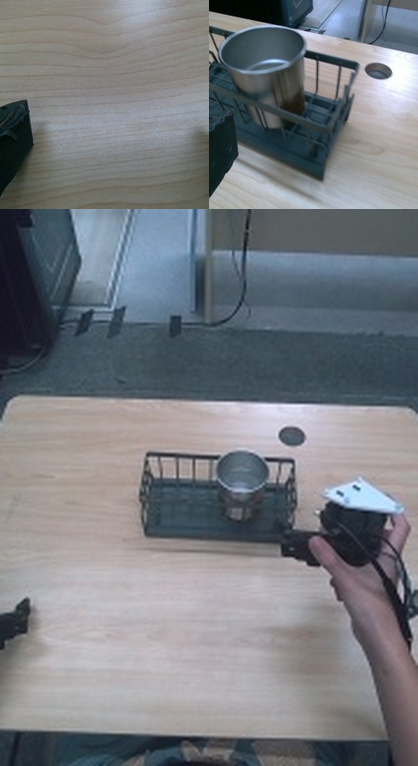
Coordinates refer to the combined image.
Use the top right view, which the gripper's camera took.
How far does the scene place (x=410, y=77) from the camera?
1.113 feet

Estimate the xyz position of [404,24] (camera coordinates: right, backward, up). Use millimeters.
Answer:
(914, -1895, 801)

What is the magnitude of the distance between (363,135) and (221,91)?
185 mm

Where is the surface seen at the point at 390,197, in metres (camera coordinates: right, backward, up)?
(0.084, -0.207, -0.103)

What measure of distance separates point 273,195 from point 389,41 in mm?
1781

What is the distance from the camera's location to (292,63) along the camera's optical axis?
15.9cm

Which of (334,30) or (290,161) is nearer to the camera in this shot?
(290,161)

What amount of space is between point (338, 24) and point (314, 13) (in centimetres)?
35.1

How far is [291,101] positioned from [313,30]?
179.4 cm

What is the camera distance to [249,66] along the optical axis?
211 millimetres

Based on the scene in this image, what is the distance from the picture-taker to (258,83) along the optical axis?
159mm

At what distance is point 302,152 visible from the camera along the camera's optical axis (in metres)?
0.22

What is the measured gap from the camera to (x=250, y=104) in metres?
0.17

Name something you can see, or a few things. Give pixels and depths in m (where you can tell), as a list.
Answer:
- cup (267,74): 0.152 m
- basket (258,126)

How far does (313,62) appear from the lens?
1.214ft

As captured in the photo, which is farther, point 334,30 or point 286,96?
point 334,30

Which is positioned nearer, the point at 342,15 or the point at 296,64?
the point at 296,64

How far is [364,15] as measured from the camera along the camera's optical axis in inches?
64.57
